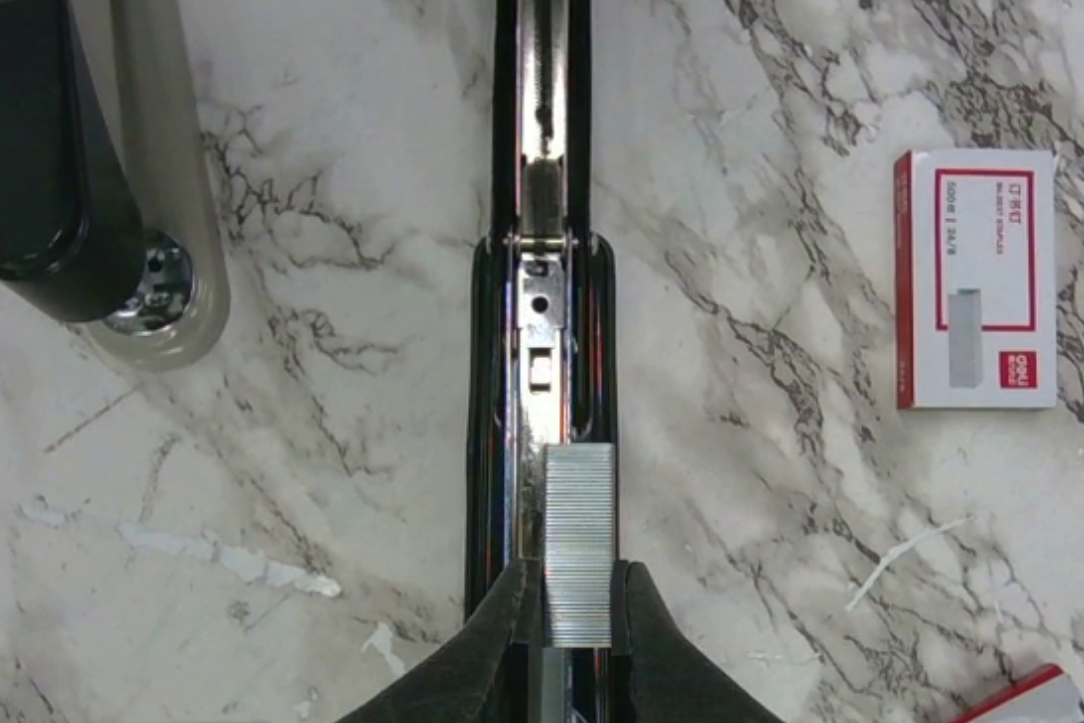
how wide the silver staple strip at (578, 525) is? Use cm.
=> 1.3 cm
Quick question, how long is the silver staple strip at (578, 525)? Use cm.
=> 3.7 cm
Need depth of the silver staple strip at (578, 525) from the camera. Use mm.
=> 157 mm
